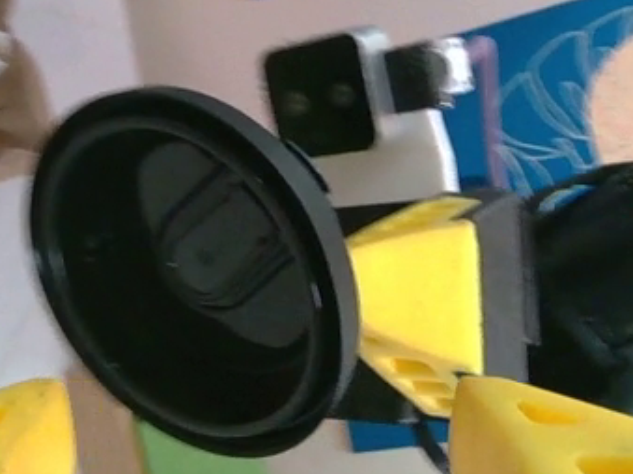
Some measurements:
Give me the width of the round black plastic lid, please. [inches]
around 3.3 inches
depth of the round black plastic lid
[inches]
around 7.2 inches
